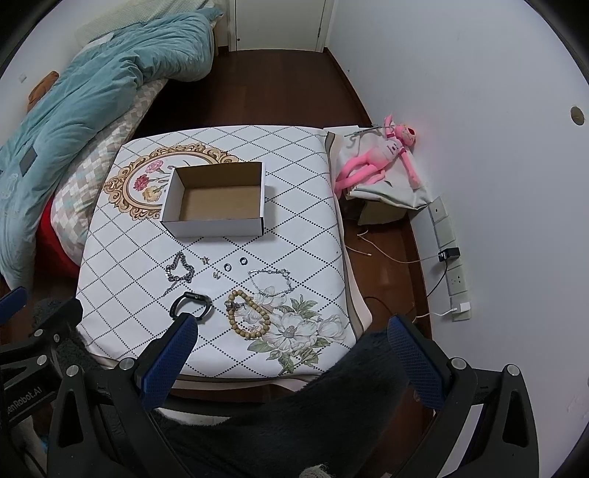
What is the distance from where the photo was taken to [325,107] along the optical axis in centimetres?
122.4

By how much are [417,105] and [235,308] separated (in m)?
0.935

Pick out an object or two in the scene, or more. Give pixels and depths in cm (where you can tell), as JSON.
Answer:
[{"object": "silver chain bracelet", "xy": [180, 273]}, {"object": "black band", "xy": [191, 305]}, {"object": "pink plush toy", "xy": [379, 162], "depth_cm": 79.9}, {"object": "wooden bead bracelet", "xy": [247, 317]}, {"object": "thin silver bracelet", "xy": [271, 283]}]

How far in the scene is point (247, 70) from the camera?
1.347m

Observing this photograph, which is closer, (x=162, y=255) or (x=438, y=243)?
(x=162, y=255)

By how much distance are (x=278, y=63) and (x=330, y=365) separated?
2070 millimetres

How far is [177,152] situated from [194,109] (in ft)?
3.233

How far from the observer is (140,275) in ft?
1.181

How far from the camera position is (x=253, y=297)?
1.221 ft

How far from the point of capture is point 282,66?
4.623 feet

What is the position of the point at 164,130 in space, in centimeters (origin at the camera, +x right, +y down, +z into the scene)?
(-75.3, -70.6, 105.0)

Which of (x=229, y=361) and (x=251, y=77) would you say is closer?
(x=229, y=361)

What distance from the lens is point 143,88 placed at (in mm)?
571

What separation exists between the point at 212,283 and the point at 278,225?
15.9 centimetres

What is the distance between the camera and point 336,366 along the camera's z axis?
339 mm

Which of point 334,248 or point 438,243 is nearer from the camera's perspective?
point 334,248

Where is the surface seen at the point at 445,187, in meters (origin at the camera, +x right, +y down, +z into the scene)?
(0.519, -0.213, 0.622)

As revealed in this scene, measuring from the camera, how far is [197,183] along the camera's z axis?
0.418 metres
